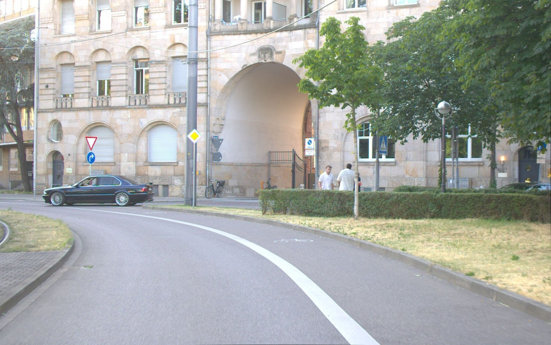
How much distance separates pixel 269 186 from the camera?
62.8 meters

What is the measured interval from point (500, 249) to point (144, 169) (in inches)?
1689

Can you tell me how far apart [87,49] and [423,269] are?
49.6m

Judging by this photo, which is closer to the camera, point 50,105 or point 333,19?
point 333,19

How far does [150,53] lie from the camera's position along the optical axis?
2379 inches

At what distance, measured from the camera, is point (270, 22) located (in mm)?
61180

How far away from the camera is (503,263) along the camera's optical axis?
16.9 meters

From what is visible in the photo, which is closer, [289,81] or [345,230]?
[345,230]

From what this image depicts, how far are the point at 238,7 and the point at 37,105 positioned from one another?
53.9 ft

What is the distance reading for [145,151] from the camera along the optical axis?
199 ft

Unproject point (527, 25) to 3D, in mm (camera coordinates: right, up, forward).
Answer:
(5913, 3315, 22867)

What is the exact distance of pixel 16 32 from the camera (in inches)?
2984

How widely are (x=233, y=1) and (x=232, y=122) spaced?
7134mm

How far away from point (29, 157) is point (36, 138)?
80.7 inches

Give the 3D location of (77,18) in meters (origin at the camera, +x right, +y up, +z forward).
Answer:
(-12.79, 9.74, 64.02)

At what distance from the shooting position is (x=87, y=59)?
2475 inches

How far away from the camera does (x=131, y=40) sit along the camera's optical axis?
6118 cm

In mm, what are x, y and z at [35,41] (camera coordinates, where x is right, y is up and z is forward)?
(-15073, 7985, 62224)

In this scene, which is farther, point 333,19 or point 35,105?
point 35,105

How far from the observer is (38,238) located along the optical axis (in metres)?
26.7

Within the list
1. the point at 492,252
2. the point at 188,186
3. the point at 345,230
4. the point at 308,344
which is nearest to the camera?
the point at 308,344

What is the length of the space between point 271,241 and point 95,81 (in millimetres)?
39294

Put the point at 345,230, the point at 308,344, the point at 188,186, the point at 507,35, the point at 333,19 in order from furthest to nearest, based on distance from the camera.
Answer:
1. the point at 188,186
2. the point at 333,19
3. the point at 345,230
4. the point at 507,35
5. the point at 308,344
